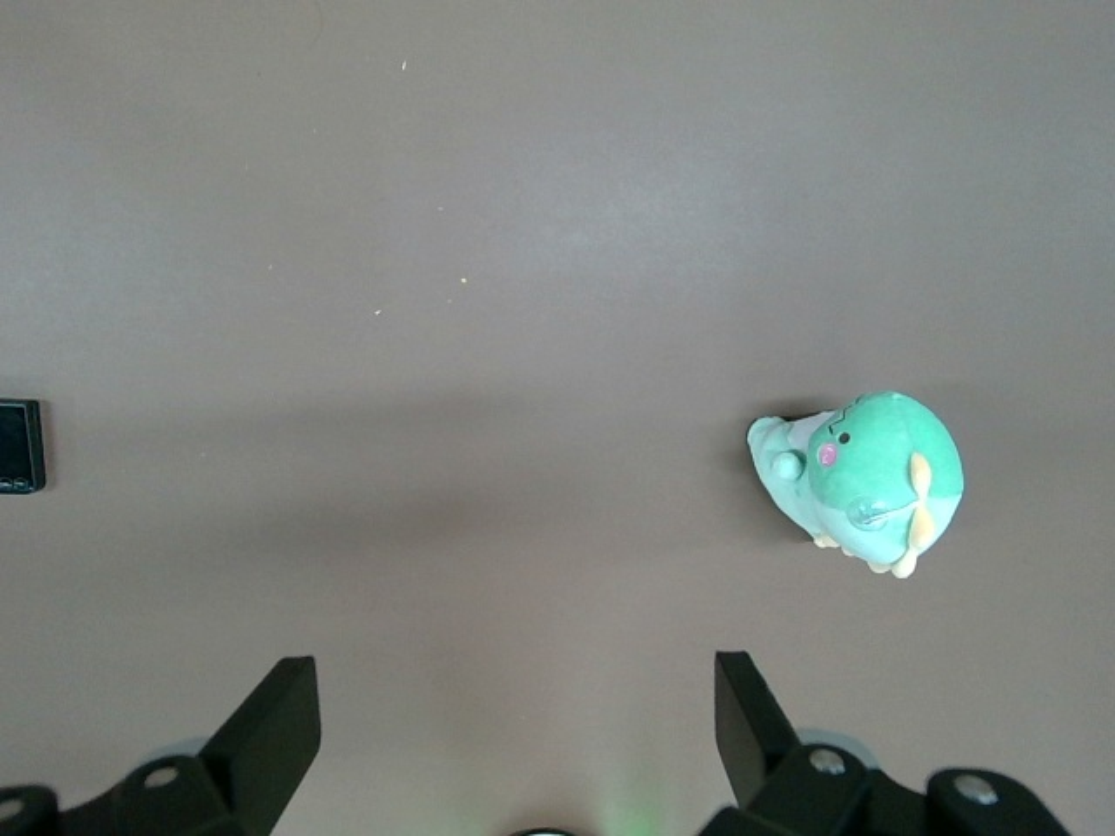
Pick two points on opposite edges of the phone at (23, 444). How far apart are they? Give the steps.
Physical span ≈ 8.5 cm
Opposite edges: (23, 399), (23, 493)
Span in the image = 493 - 399 = 94 px
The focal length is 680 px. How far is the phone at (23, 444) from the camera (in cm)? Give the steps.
Distance from the camera = focal length × physical span / span in the image = 680 × 8.5 / 94 = 61.5 cm
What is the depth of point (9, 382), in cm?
58.9
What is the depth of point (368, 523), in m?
0.625
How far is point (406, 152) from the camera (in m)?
0.567
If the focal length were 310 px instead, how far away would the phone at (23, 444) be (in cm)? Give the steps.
Distance from the camera = focal length × physical span / span in the image = 310 × 8.5 / 94 = 28.0 cm
